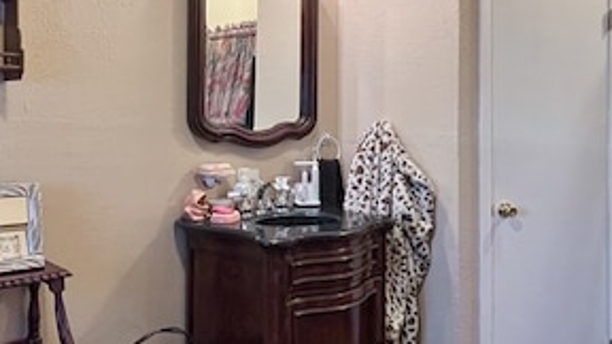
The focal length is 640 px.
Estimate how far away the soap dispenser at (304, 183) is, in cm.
272.1
